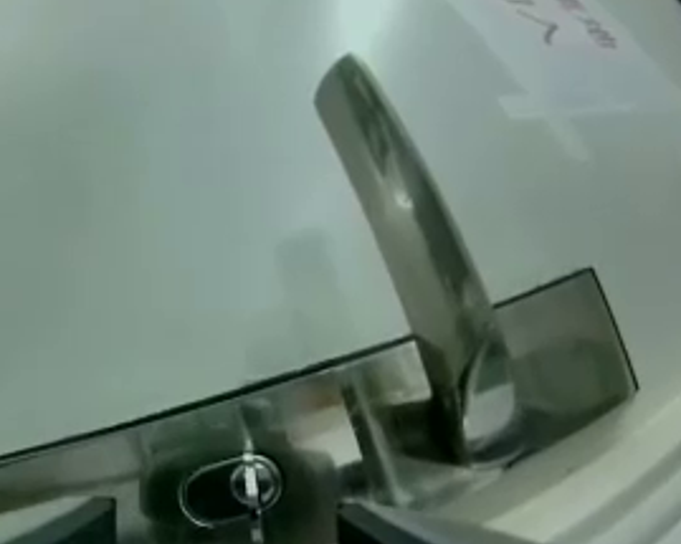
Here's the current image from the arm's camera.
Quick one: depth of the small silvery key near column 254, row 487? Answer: Its depth is about 4.8 inches.
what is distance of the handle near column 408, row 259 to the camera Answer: Looks like 4.3 inches.
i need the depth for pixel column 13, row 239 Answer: That's 5.5 inches.
